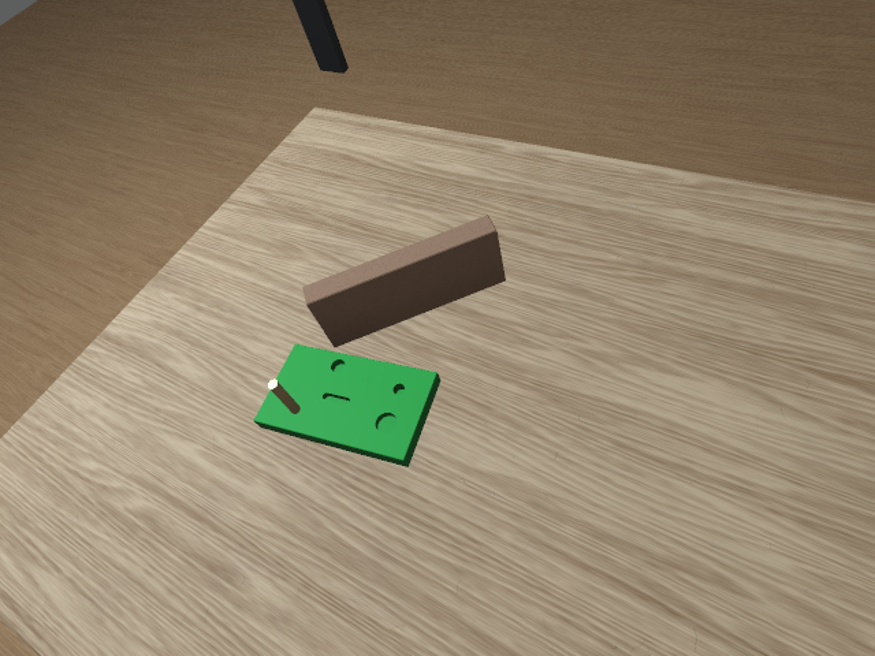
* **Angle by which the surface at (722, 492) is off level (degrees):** 0
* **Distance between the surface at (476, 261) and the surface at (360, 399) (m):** 0.15
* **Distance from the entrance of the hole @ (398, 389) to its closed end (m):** 0.01
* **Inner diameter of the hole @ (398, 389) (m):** 0.01
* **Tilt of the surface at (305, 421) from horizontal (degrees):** 0
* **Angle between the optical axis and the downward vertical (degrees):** 37
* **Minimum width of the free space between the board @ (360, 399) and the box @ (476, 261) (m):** 0.01
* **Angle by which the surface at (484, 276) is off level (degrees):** 90
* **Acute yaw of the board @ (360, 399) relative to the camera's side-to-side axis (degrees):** 19
